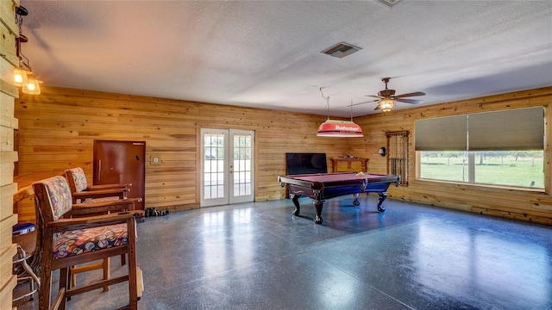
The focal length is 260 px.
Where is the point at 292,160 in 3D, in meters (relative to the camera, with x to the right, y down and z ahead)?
(0.50, 0.17, 7.64)

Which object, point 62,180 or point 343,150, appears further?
point 343,150

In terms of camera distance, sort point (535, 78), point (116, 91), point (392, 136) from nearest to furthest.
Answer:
point (535, 78) < point (116, 91) < point (392, 136)

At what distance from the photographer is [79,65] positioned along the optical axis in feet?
12.0

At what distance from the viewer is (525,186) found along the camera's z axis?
520 cm

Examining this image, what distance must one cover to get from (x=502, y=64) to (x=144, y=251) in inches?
220

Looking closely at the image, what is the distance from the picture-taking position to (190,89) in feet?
16.4

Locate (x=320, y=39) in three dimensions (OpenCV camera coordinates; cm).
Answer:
(48, -126, 279)

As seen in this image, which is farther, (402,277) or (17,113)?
(17,113)

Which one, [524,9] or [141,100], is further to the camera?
[141,100]

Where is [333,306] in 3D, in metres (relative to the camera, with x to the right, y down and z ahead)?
(0.51, 1.36, 2.29)

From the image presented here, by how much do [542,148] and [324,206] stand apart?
14.3 ft

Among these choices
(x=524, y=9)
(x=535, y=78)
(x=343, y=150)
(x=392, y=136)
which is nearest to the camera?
(x=524, y=9)

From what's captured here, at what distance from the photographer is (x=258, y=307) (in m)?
2.27

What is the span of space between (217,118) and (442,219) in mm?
5466

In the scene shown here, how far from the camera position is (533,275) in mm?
2830

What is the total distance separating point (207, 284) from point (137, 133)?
4.07 meters

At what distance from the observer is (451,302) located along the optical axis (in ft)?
7.68

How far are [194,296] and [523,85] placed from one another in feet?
20.7

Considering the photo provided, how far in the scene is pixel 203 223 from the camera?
490 centimetres

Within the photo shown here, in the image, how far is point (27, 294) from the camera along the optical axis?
7.42ft

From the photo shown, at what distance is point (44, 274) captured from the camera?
68.6 inches

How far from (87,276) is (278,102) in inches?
189
